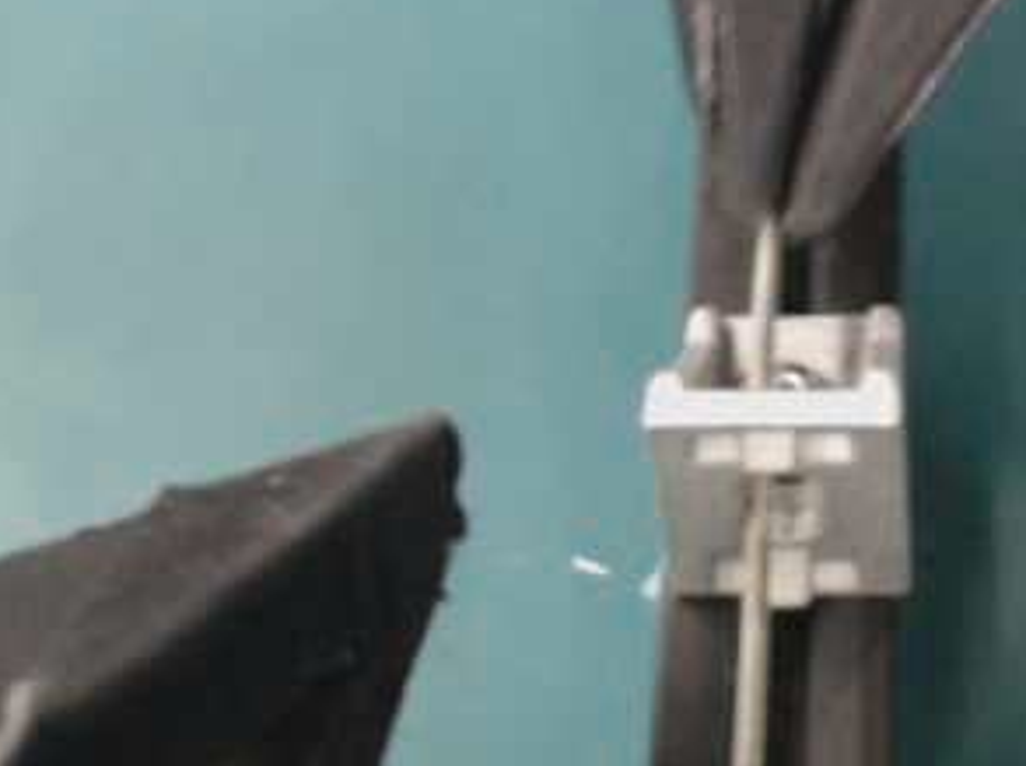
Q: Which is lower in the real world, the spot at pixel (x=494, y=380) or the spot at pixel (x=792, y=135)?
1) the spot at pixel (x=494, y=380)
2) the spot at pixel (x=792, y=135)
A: 1
